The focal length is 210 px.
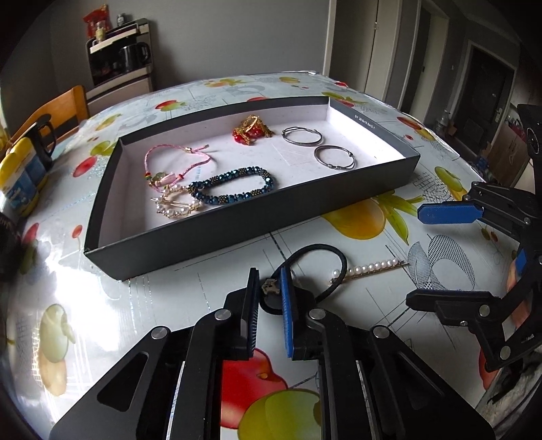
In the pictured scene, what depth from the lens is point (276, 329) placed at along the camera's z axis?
0.362 ft

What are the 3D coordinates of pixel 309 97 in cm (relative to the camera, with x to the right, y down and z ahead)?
(5.4, -17.7, 25.2)

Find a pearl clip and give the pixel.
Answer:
[174,203]

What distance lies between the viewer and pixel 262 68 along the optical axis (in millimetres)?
1178

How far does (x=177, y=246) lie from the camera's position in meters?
0.121

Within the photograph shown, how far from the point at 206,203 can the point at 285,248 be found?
7.3 centimetres

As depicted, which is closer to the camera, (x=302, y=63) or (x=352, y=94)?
(x=352, y=94)

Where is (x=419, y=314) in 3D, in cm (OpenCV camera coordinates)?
(10.5, 6.4, 11.0)

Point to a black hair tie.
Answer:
(320, 252)

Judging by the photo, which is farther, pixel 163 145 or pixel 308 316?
pixel 163 145

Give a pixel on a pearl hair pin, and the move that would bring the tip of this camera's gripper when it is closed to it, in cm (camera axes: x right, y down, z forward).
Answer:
(368,269), offset (6.7, -0.3, 0.1)

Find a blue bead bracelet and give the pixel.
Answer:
[234, 190]

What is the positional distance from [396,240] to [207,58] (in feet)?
4.769

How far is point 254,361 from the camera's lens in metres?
0.098

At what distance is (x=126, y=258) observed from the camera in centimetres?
10.7

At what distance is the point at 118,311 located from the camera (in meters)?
0.108

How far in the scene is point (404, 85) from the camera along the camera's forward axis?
5.502 ft

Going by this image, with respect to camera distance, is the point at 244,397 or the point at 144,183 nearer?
the point at 244,397

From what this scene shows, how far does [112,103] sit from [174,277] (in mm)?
1077

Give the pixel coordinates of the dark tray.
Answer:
[237, 234]

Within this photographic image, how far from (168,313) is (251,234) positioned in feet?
0.260

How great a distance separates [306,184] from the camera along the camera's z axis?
0.417ft

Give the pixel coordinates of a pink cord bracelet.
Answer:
[169,162]
